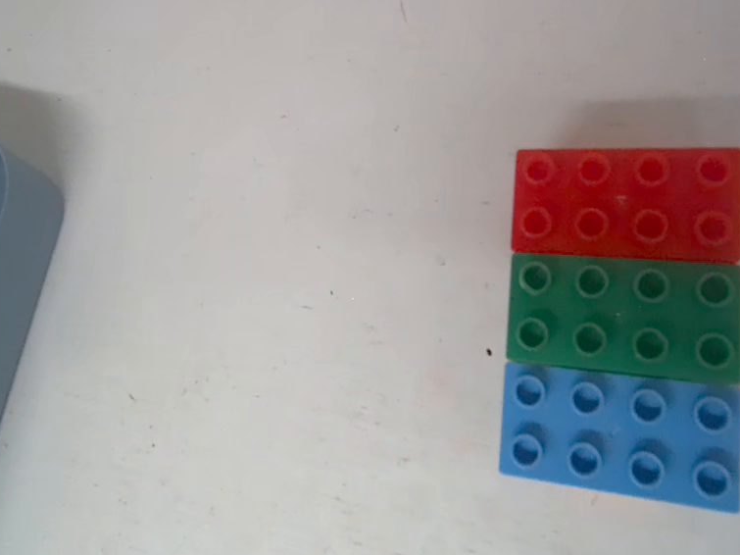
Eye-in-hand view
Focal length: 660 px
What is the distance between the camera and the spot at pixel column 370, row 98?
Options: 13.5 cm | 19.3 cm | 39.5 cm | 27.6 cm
27.6 cm

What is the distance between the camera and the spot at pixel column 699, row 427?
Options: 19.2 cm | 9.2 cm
19.2 cm

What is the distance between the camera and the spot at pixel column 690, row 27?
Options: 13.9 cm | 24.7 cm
24.7 cm

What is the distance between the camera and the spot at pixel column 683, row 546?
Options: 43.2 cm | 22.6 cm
22.6 cm

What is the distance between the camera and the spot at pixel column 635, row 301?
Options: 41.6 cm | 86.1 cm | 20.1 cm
20.1 cm

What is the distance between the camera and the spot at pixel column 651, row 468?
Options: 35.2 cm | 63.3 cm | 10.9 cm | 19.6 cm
19.6 cm

